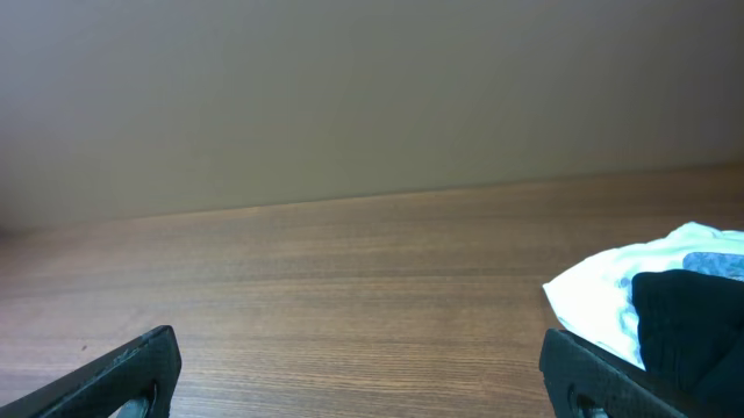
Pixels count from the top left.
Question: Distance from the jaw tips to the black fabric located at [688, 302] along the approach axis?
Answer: about 15.7 cm

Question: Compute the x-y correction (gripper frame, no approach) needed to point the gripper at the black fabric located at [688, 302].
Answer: 24.1 cm to the right, 11.1 cm down

